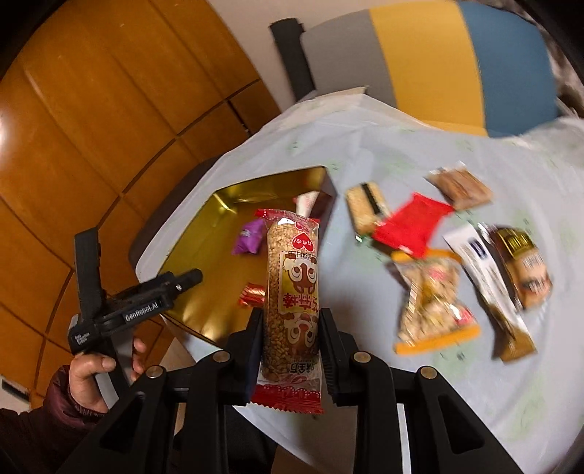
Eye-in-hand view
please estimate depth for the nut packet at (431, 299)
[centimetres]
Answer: 16.7 centimetres
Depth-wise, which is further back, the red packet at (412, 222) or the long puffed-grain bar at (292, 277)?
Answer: the red packet
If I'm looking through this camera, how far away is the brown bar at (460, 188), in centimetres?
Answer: 21.7 centimetres
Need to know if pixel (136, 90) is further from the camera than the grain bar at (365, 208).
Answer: yes
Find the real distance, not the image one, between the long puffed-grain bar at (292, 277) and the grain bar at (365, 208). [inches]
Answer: 8.0 inches
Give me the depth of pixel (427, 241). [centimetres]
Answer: 18.9 centimetres
